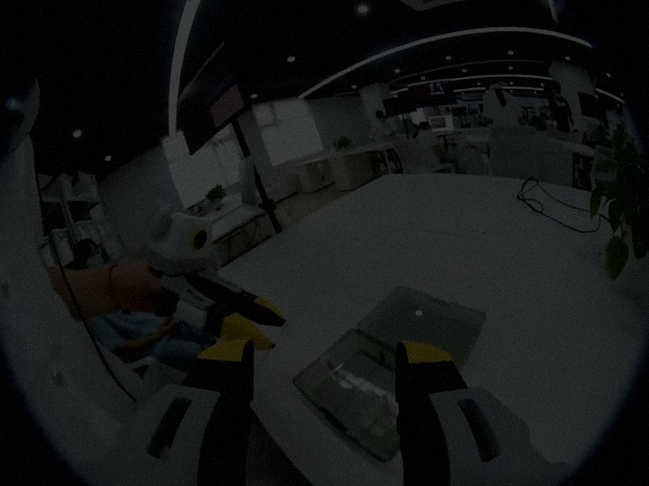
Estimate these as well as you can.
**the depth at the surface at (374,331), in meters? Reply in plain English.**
Approximately 0.3m.

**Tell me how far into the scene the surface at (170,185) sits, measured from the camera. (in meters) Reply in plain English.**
Approximately 3.6m.

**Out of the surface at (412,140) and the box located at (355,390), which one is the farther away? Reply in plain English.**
the surface at (412,140)

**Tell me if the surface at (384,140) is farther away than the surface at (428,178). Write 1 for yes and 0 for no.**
1

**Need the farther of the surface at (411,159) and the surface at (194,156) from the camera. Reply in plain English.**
The surface at (194,156) is farther.

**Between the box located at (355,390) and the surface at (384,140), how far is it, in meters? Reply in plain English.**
It comes to 4.4m.

